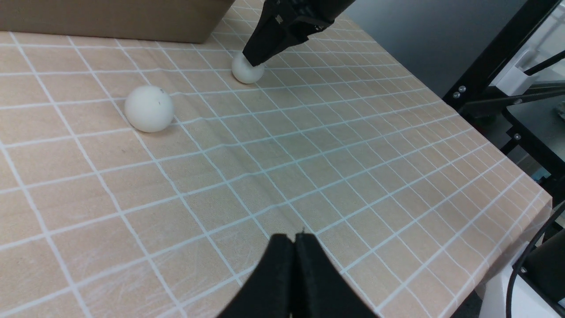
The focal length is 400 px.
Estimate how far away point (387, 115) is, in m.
0.617
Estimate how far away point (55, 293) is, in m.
0.220
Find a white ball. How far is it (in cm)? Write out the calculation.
Position in the image: (150, 108)
Endpoints: (124, 109), (173, 109)
Apparent size = 173 - 124 = 49 px
Actual size ≈ 3.8 cm
Distance = focal length · actual size / apparent size = 400 · 3.8 / 49 = 31.0 cm
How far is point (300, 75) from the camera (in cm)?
57.3
